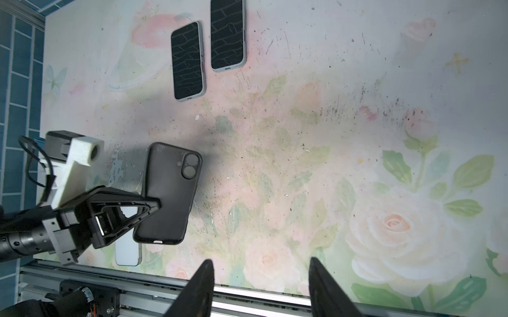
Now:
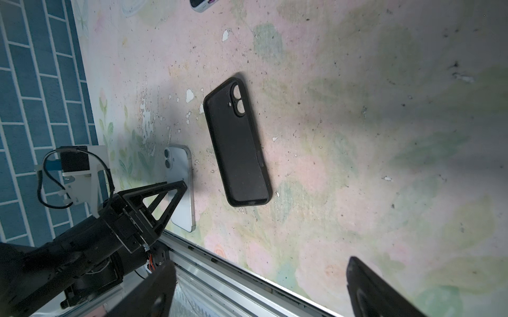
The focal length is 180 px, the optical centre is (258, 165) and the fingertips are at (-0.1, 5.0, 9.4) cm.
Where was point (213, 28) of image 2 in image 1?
[189, 112]
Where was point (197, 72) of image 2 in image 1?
[174, 135]
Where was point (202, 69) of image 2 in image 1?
[178, 133]
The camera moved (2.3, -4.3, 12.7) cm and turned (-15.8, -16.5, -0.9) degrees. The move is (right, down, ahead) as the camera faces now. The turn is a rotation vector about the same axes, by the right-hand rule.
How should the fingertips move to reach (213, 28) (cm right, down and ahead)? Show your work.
Match in image 1: (189, 112)
Lens distortion: small, but non-square pixels can throw off triangulation
Estimated depth ≈ 23.2 cm
Right of the camera ≈ -5.8 cm
Down from the camera ≈ -16.7 cm
Offset = (right, down, depth) - fingertips = (-5.8, -16.7, 23.2) - (-0.1, 5.0, 9.4) = (-5.7, -21.7, 13.8) cm
Between the fingers? no
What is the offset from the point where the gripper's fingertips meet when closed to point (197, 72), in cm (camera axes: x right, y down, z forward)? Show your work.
Match in image 1: (174, 135)
Lens distortion: small
Without the rotation = (174, 135) rotated by (15.8, 16.5, 0.9) degrees = (228, 84)
Shift in x = 228 - 197 = 31 px
Pixels from centre = 228 - 258 = -30 px
Depth = (focal length * move right - pixels from centre * move ahead) / shift = (180 * 2.3 - (-30) * 12.7) / 31 = (414 - (-381)) / 31 = 795 / 31 = 25.6 cm
Right of the camera ≈ -8.7 cm
Down from the camera ≈ -12.6 cm
Offset = (right, down, depth) - fingertips = (-8.7, -12.6, 25.6) - (-0.1, 5.0, 9.4) = (-8.6, -17.6, 16.2) cm
Between the fingers? no
